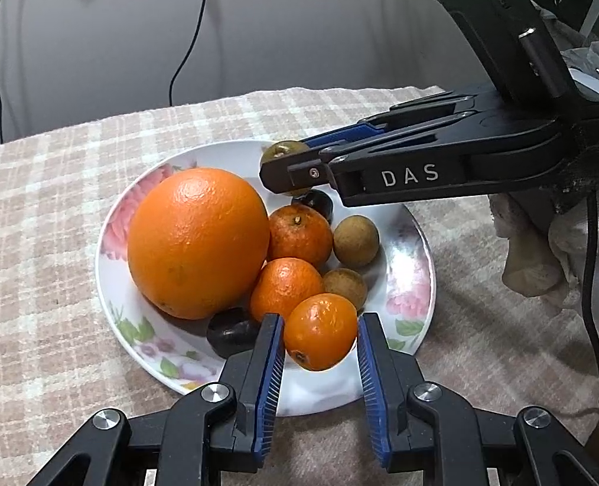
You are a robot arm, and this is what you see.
[INFO] deeper object, the spot at pixel (415,316) vs the spot at pixel (300,338): The spot at pixel (415,316).
[INFO] further back: the spot at pixel (182,86) or the spot at pixel (414,141): The spot at pixel (182,86).
[INFO] camera depth of the spot at pixel (250,378): 89 millimeters.
